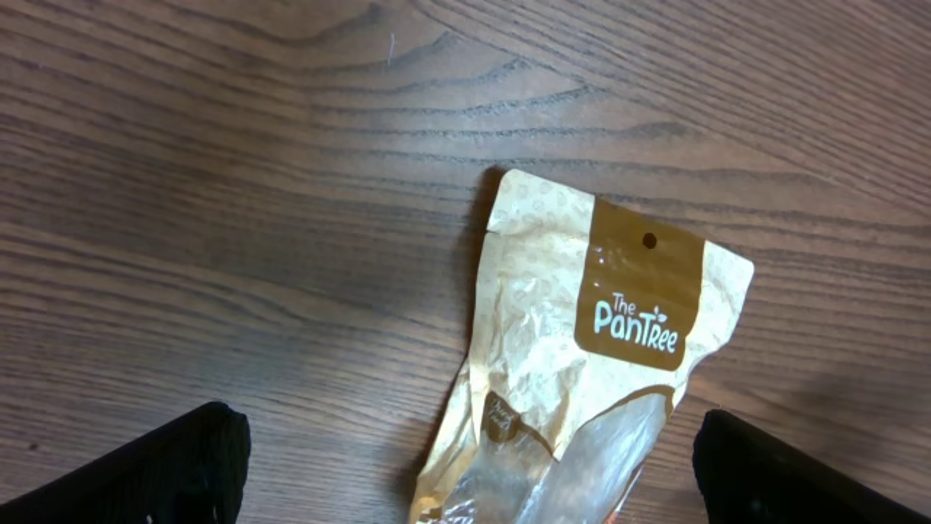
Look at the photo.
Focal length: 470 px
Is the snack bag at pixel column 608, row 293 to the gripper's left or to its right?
Right
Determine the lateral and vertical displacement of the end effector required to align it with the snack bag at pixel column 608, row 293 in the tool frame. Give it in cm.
Right 6.2 centimetres; down 2.9 centimetres
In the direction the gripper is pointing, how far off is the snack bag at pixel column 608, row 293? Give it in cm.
10.6 centimetres
